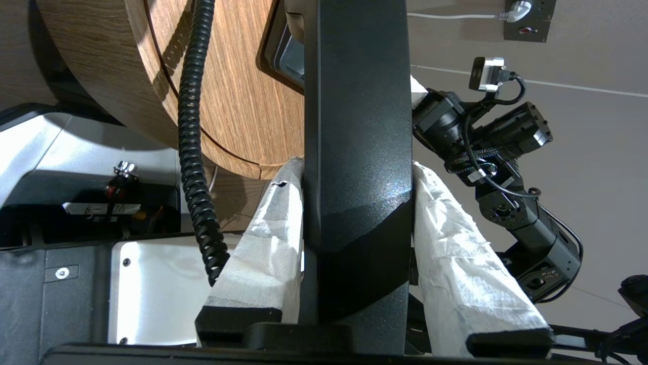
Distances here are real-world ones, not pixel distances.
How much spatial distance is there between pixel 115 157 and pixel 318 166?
600mm

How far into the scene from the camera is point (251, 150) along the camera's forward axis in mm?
367

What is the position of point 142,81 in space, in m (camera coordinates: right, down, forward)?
(-0.148, -0.085, 0.265)

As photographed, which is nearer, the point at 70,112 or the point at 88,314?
the point at 88,314

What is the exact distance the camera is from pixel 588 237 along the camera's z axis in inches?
30.94

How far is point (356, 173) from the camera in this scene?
0.100 meters

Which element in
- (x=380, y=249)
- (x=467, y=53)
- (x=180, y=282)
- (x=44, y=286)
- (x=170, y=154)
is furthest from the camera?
(x=467, y=53)

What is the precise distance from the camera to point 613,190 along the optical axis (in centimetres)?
77.7

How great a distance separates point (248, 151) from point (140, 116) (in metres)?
0.108

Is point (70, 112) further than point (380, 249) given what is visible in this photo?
Yes

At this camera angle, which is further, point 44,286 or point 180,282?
point 180,282

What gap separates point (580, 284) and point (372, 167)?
931mm

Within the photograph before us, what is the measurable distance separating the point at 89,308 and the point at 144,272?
0.067 m

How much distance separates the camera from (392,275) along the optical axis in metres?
0.096

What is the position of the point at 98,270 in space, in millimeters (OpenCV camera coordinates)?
(-265, 96, 381)

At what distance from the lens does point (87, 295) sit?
372 mm

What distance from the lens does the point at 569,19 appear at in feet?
2.142

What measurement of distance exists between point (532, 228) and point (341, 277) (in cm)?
42.3

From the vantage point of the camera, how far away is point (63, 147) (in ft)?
1.651

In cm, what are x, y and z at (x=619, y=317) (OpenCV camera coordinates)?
(65.1, 28.8, 73.6)

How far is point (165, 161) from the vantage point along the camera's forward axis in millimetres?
659

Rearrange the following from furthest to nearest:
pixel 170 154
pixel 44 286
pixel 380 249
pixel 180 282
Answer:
pixel 170 154, pixel 180 282, pixel 44 286, pixel 380 249

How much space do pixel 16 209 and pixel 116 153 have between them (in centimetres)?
15.6
